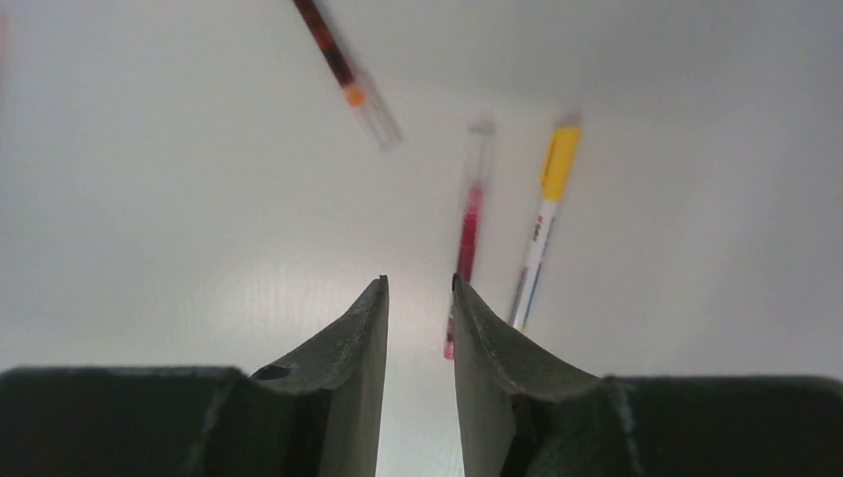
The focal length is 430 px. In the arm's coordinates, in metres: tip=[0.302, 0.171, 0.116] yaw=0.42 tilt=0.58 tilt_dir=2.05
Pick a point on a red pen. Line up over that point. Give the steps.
Red pen: pixel (481, 131)
Spot straight below the gripper: (428, 208)
Error right in the picture ≈ 0.030 m
Error up in the picture ≈ 0.045 m
Picture right, in the arm's axes = (cos(yaw), sin(yaw)) = (cos(0.42), sin(0.42)) = (0.913, 0.408)
Picture up, in the arm's axes = (-sin(yaw), cos(yaw)) = (-0.408, 0.913)
Move = error right × picture right + error up × picture up = 0.030 × (0.913, 0.408) + 0.045 × (-0.408, 0.913) = (0.009, 0.053) m
New position = tip + move = (0.302, 0.171) + (0.009, 0.053) = (0.311, 0.224) m
Distance to move = √(0.009² + 0.053²) = 0.054 m
Lined up before moving (within 0.02 m)? 0.054 ≥ 0.02, so no
